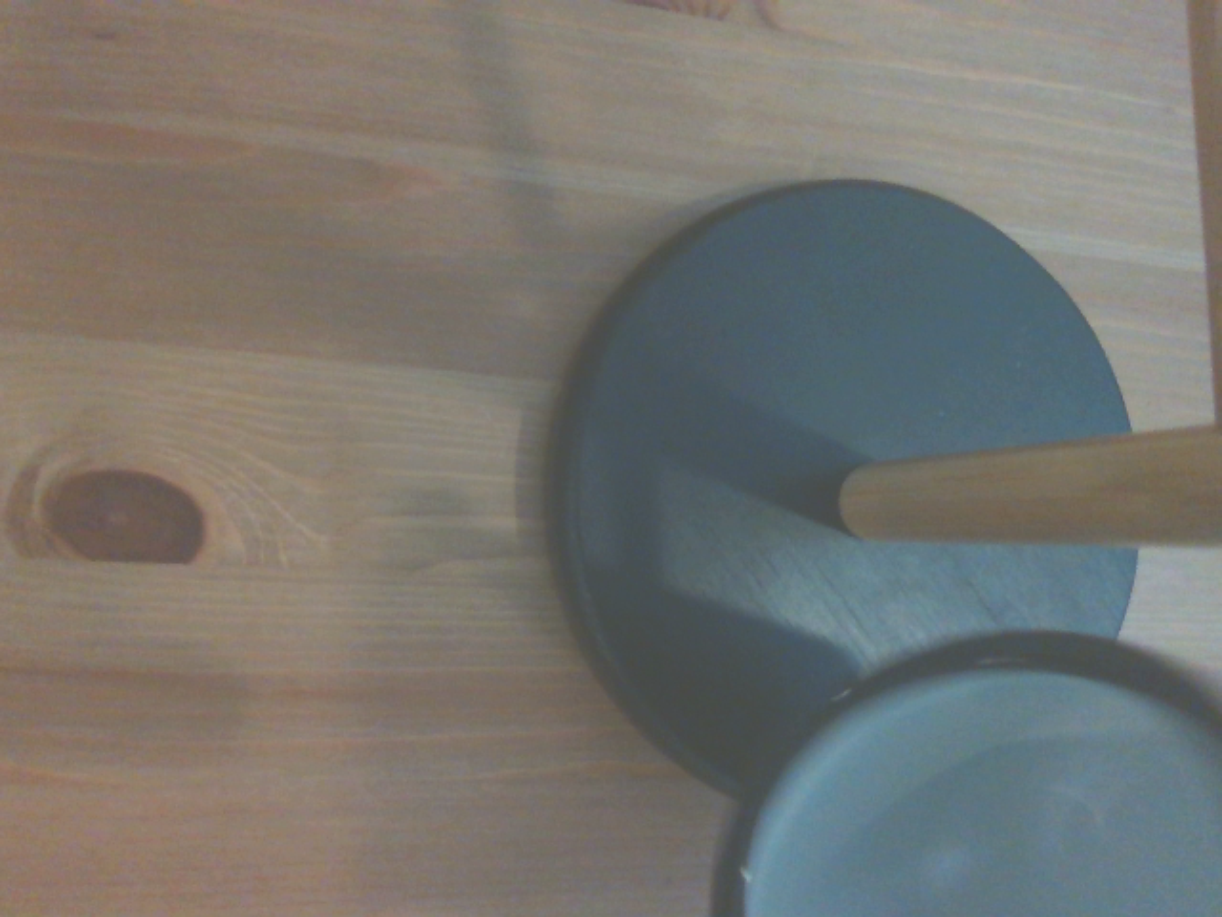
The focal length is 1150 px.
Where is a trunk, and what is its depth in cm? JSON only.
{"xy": [1032, 488], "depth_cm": 18.6}
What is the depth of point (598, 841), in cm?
27.2
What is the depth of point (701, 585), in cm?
26.4
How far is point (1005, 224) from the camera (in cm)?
31.0
